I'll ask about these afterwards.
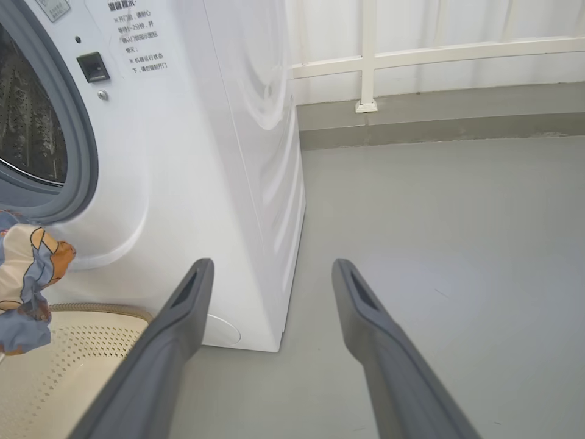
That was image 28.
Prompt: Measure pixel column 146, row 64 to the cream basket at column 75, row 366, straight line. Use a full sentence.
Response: The distance of pixel column 146, row 64 from the cream basket at column 75, row 366 is about 56.5 cm.

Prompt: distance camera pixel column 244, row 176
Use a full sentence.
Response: The camera sees pixel column 244, row 176 at a depth of 31.4 cm.

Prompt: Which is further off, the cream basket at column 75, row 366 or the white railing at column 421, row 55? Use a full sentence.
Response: Between the cream basket at column 75, row 366 and the white railing at column 421, row 55, the more distant from the lens is the white railing.

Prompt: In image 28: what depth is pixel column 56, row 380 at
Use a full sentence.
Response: The z-distance from the camera to pixel column 56, row 380 is 47.8 cm.

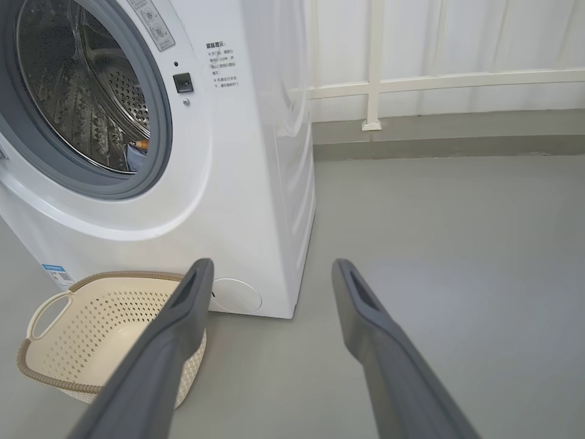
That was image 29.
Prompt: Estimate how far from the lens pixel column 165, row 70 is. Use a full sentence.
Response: The camera sees pixel column 165, row 70 at a depth of 34.6 cm.

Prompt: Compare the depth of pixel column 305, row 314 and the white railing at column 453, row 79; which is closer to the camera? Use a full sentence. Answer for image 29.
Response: When pixel column 305, row 314 and the white railing at column 453, row 79 are compared by distance to the camera, the closer is pixel column 305, row 314.

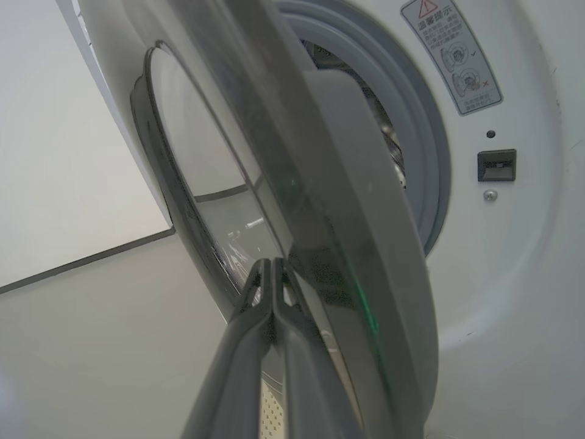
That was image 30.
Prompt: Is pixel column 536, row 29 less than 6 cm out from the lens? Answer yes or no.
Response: no

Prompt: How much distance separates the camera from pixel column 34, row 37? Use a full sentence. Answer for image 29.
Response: The distance from the camera to pixel column 34, row 37 comes out to 45.9 cm.

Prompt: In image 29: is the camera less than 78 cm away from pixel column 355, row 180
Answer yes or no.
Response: no

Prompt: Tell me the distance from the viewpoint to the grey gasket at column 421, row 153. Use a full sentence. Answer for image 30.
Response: The scene depth at the grey gasket at column 421, row 153 is 23.3 cm.

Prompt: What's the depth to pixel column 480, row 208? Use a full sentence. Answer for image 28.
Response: The photo places pixel column 480, row 208 at a depth of 69.7 cm.

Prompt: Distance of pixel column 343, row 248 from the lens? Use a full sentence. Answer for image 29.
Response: The camera is separated from pixel column 343, row 248 by 74.3 cm.

